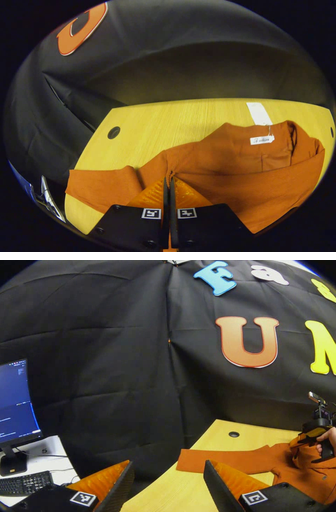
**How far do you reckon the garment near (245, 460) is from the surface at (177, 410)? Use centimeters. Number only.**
51.0

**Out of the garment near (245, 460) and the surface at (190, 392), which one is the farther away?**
surface at (190, 392)

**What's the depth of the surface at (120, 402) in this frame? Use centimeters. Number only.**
65.1

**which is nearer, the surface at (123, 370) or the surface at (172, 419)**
surface at (123, 370)

